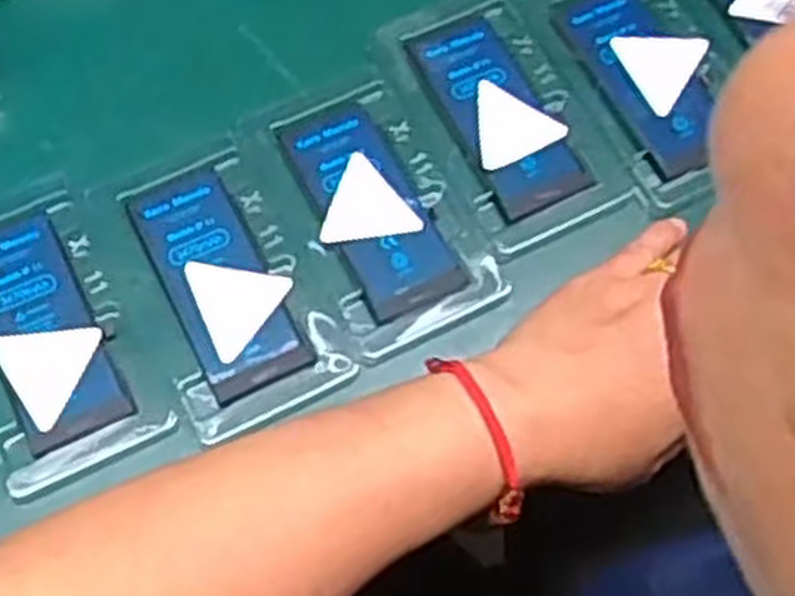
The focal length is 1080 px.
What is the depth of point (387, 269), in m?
0.47
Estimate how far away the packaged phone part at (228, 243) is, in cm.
46.2
